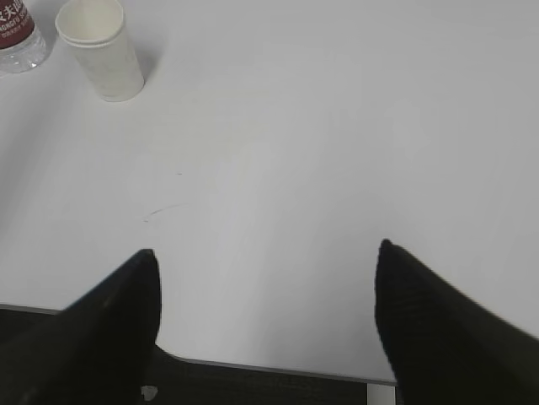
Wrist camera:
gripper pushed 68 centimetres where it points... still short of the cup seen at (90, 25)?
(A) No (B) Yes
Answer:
(A) No
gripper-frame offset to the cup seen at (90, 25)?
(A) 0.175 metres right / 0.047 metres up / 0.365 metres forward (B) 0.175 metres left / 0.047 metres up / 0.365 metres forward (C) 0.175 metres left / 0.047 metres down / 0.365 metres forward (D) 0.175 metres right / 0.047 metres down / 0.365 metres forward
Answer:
(B) 0.175 metres left / 0.047 metres up / 0.365 metres forward
